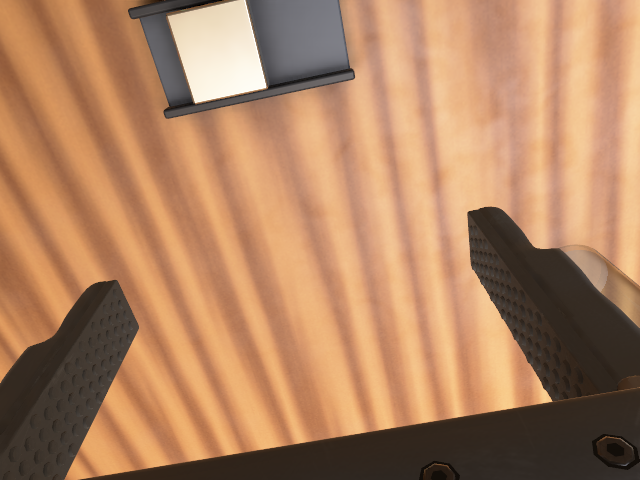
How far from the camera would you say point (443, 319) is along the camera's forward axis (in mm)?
477

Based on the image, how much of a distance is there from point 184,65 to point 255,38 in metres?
0.052

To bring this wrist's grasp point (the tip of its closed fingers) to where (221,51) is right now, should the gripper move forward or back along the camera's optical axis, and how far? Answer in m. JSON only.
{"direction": "forward", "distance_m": 0.171}

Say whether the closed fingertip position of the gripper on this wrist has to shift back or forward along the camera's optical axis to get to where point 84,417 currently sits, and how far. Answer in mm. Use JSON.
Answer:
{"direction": "back", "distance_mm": 31}

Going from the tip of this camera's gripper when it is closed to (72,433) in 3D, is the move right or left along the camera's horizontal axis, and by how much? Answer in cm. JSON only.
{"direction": "left", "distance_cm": 5.2}

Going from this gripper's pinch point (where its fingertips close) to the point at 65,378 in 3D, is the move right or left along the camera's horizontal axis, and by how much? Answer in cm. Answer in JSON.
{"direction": "left", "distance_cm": 5.5}

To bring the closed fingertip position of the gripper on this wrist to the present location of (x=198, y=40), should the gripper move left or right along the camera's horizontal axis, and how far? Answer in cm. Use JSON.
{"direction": "left", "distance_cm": 7.3}

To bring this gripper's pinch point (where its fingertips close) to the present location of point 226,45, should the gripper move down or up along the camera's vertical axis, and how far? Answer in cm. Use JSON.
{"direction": "up", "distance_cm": 14.1}

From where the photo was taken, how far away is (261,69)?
33.1cm

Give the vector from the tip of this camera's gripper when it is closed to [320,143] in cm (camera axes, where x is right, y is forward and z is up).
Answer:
(0.9, 23.7, 8.9)

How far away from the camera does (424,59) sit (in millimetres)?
363

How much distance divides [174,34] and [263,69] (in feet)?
0.203

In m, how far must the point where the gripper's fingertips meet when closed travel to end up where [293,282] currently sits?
0.300

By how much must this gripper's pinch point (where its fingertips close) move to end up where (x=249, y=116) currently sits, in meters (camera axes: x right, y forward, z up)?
(-0.048, 0.225, 0.108)

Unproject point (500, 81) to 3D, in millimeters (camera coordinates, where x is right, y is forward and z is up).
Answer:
(140, 372, 123)

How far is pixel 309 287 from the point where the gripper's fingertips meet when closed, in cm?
30.3

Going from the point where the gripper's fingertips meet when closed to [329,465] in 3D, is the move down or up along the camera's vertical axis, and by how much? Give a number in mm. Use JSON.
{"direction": "down", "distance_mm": 19}

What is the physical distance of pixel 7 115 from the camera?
0.374 m

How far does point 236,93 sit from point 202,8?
57 millimetres

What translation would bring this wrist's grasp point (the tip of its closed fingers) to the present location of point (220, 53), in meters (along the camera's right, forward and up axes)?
(-0.059, 0.172, 0.137)
